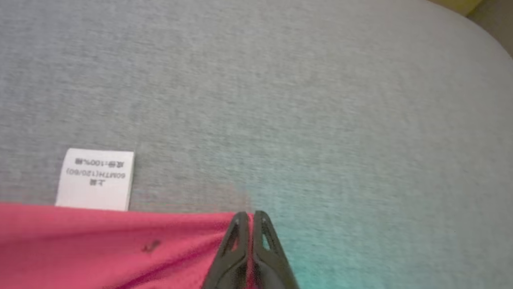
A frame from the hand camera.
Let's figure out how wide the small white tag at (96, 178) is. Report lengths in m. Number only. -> 0.028
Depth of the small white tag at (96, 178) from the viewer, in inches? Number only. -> 3.9
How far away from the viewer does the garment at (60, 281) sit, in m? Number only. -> 0.082
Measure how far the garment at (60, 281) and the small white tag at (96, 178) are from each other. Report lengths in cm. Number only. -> 3.9
